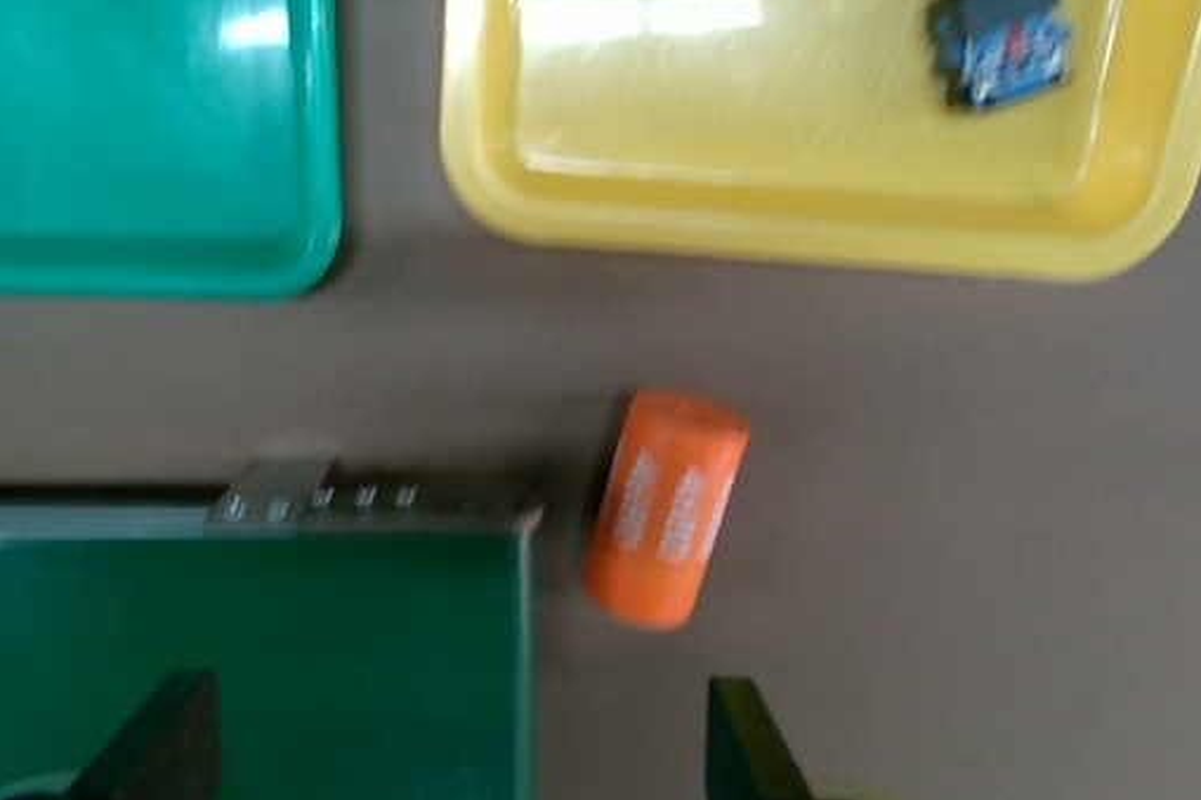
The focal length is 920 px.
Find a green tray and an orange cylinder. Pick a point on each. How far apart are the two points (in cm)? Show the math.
Green tray: pixel (55, 15), depth ≈ 33.1 cm
Orange cylinder: pixel (683, 442), depth ≈ 33.4 cm
Offset in the image plane ≈ 27.7 cm
Depth offset = 33.4 − 33.1 = 0.3 cm
Straight-line distance = √(offset in the image plane² + depth offset²) = √(27.7² + 0.3²) = 27.7 cm
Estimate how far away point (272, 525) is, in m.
0.310
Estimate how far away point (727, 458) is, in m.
0.338
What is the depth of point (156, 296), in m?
0.337
